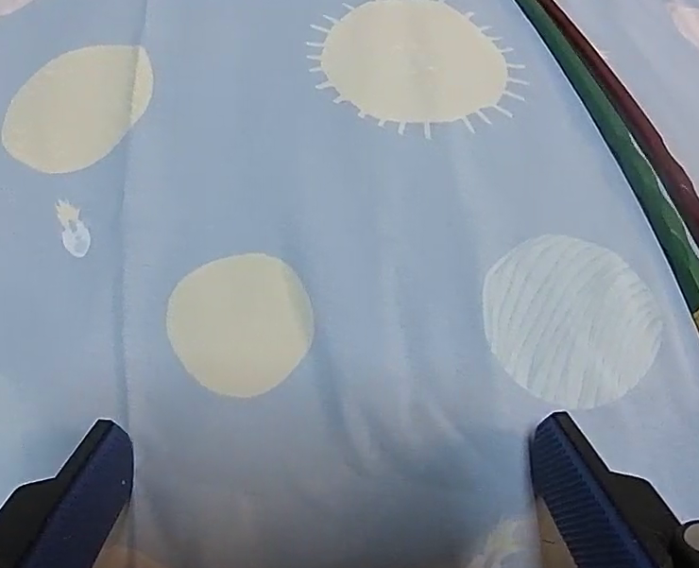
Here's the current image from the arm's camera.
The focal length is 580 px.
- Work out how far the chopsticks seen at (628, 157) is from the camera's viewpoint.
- 15.9 centimeters.
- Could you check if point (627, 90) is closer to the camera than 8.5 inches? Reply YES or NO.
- YES.
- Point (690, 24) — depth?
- 20.1 centimeters.
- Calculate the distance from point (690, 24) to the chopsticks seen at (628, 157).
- 10.5 centimeters.
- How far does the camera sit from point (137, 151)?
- 15.2 centimeters.
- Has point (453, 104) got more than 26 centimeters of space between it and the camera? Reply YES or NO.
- NO.
